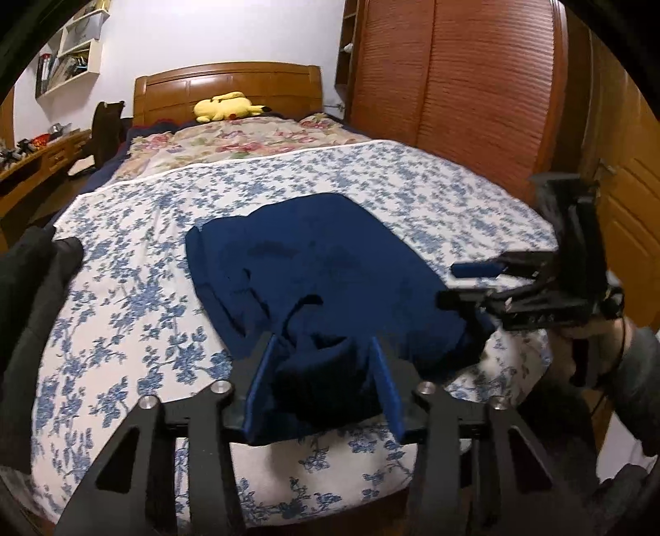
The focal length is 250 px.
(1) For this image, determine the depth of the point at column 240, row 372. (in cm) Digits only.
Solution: 8.4
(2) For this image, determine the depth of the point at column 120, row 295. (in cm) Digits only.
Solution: 24.7
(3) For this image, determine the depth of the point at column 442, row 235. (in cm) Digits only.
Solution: 43.1
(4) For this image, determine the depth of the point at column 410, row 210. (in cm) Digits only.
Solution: 50.6
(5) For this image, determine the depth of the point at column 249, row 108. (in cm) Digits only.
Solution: 129.5
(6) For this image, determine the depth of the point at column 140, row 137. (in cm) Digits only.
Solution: 101.6
